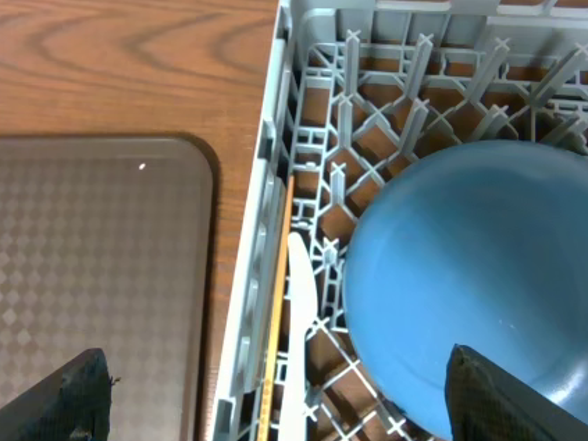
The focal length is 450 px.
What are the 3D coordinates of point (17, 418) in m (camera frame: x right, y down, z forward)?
(-0.043, 0.031, 0.069)

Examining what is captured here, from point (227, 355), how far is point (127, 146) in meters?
0.245

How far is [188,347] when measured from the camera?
1.245 feet

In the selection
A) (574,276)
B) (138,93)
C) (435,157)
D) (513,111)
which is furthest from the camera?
(138,93)

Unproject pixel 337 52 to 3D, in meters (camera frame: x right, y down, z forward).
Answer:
(0.040, -0.156, 0.418)

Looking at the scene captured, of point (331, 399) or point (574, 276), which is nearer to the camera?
point (574, 276)

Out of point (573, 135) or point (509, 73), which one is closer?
point (573, 135)

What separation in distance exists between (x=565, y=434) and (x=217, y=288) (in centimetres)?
34.4

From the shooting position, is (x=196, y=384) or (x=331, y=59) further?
(x=331, y=59)

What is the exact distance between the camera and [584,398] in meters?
0.228

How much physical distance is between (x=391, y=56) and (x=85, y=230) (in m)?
0.325

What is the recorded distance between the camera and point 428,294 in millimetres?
265

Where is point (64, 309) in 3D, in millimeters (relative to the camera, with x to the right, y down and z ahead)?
(-206, 80, 397)

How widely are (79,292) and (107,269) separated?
3.2cm

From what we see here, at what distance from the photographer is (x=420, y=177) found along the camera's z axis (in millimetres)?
288

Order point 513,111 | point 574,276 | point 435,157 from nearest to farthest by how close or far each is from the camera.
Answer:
1. point 574,276
2. point 435,157
3. point 513,111

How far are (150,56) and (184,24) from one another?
0.157ft

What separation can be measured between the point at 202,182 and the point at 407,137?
185mm

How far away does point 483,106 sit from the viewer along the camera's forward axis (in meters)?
0.394

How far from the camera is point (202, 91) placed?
17.23 inches

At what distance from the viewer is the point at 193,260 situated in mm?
397

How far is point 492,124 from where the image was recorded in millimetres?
340

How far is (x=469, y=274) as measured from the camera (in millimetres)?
254
